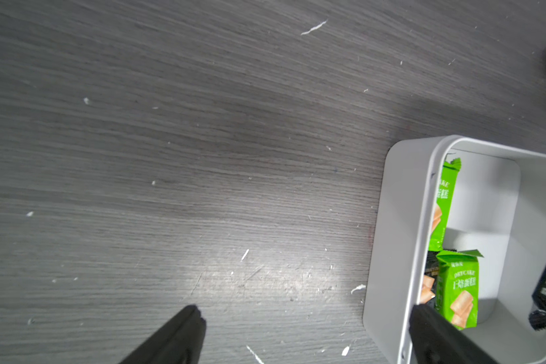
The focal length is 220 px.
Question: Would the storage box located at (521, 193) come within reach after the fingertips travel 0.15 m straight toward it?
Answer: No

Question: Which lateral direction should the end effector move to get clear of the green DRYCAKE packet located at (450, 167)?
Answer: left

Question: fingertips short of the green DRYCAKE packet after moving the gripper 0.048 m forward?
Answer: Yes

